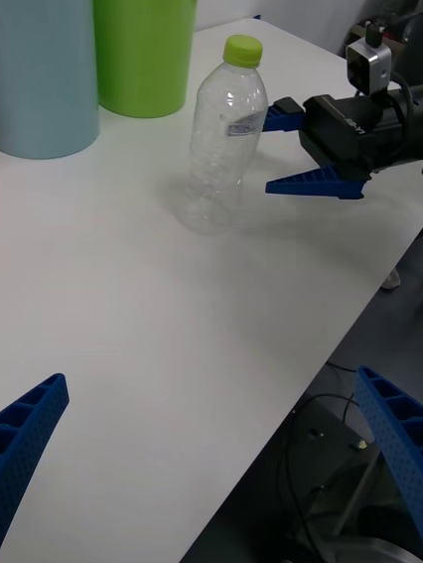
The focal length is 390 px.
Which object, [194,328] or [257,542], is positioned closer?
[194,328]

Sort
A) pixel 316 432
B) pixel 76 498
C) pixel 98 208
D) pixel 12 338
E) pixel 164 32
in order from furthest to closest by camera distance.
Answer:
pixel 316 432, pixel 164 32, pixel 98 208, pixel 12 338, pixel 76 498

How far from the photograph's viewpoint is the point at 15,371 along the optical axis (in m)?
0.327

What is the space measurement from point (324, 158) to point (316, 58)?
1.819 ft

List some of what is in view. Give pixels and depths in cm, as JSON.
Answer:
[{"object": "blue bin", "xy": [33, 52], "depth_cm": 39.3}, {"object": "bottle", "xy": [221, 141], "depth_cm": 35.3}]

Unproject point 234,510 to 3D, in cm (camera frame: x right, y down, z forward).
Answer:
(5.0, 49.1, 84.2)

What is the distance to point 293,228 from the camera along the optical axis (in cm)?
48.2

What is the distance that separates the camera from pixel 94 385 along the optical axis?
329 millimetres

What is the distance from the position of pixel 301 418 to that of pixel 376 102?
81.1 centimetres

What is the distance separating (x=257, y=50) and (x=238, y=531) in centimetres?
87.3

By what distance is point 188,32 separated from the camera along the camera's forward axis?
1.720ft

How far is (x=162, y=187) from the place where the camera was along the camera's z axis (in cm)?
49.5

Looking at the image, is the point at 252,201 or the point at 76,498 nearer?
the point at 76,498

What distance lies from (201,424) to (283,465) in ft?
2.275

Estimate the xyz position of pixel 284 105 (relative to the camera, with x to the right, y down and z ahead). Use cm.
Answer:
(8.4, -20.2, 44.0)

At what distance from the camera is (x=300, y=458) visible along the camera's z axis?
3.044 feet

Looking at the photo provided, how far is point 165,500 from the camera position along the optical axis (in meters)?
0.283

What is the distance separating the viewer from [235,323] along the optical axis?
384 mm
